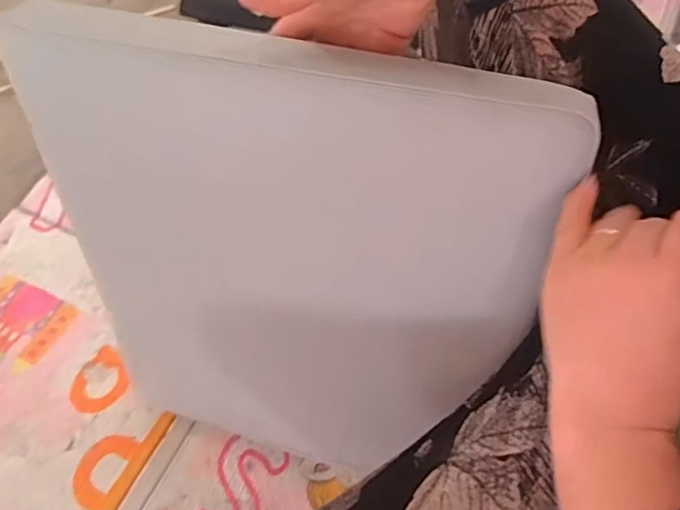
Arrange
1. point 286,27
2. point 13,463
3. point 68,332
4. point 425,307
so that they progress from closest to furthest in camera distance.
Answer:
point 286,27, point 425,307, point 13,463, point 68,332

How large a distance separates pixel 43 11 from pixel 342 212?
24.4 centimetres

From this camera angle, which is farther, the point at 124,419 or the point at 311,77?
the point at 124,419

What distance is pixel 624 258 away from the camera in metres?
0.270

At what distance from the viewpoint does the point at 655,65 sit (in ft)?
1.234

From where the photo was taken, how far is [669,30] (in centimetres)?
90.6

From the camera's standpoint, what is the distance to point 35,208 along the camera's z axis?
2.751ft

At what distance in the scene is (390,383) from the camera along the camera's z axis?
0.498 metres

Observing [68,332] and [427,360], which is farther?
[68,332]

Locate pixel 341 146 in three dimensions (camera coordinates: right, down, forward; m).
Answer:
(0.003, -0.072, 0.361)

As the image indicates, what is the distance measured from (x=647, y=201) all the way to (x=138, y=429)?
58.9 cm

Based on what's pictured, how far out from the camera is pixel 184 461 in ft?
2.190

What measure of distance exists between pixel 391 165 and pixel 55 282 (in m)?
0.605

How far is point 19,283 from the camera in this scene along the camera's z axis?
78.6 cm

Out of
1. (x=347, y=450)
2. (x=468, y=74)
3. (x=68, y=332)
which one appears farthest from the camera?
(x=68, y=332)

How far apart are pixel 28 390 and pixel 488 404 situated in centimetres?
58.3

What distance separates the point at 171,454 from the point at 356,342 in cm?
31.9

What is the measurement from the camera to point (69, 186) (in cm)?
47.9

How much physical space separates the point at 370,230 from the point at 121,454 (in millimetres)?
446

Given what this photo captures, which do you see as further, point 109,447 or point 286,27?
point 109,447

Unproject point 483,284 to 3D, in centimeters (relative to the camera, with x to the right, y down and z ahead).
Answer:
(10.3, 1.9, 38.7)

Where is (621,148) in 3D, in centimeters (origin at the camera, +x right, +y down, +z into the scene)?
(19.3, -7.3, 36.3)

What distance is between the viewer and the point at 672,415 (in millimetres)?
259
